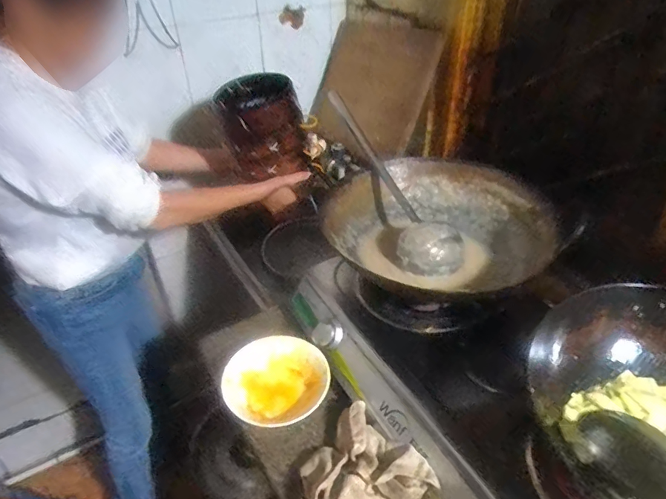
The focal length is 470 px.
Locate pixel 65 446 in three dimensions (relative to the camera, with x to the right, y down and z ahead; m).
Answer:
(-0.884, 0.653, 1.541)

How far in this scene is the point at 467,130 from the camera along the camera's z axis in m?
1.082

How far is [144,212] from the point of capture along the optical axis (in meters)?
0.822

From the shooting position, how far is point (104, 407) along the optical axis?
1.100 m

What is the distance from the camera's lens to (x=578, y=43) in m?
0.793

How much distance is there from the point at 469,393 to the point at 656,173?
0.460 metres

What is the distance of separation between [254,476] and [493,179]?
1.065 metres

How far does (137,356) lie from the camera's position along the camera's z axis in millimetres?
1167

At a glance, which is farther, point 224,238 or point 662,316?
point 224,238

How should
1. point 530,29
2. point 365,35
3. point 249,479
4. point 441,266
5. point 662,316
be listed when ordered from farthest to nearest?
point 249,479 → point 365,35 → point 530,29 → point 441,266 → point 662,316

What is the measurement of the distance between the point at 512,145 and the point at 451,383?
492 millimetres

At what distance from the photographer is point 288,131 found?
94.6cm

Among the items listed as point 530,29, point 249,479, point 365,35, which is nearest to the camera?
point 530,29

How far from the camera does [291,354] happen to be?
31.86 inches

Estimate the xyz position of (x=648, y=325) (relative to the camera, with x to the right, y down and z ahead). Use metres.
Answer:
(0.445, 0.107, 0.657)

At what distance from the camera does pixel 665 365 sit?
25.34 inches

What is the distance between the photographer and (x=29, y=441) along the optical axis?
147.1cm

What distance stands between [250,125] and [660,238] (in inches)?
29.49

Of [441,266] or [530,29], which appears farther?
[530,29]

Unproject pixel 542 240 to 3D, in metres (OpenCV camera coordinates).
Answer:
(0.349, -0.016, 0.777)

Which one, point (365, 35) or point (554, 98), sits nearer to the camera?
point (554, 98)

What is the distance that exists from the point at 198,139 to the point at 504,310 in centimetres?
73.9

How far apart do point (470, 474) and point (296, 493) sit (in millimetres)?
246
